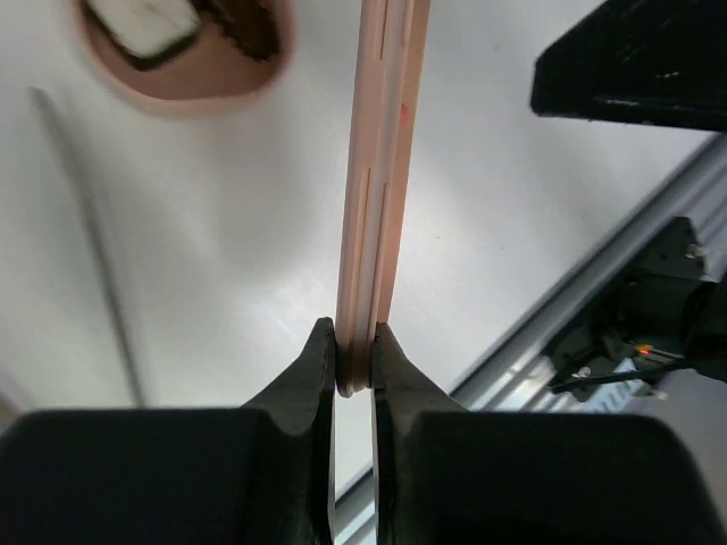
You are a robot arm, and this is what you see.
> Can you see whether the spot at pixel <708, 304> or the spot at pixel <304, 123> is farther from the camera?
The spot at pixel <708, 304>
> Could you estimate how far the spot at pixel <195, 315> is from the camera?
268 millimetres
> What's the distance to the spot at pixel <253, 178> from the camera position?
272 millimetres
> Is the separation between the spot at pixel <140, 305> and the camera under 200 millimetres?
Nope
